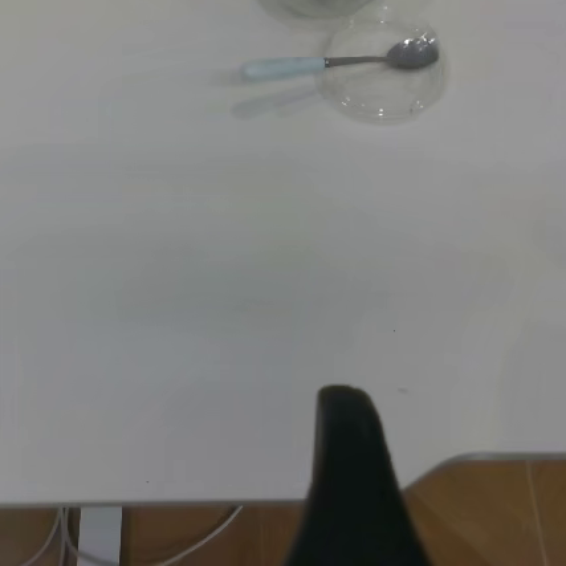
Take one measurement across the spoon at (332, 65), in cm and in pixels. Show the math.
Actual size ≈ 13.7 cm
Edges: (243, 78), (438, 50)
Apparent size = √((438 - 243)² + (78 - 50)²) = 197 px
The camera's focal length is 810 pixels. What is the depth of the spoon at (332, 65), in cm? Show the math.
Distance from the camera = focal length × actual size / apparent size = 810 × 13.7 / 197 = 56.3 cm
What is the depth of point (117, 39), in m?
0.59
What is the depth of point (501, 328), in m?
0.49
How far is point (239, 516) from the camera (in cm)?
133.6
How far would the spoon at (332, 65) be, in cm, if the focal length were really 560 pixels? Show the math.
Distance from the camera = focal length × actual size / apparent size = 560 × 13.7 / 197 = 38.9 cm
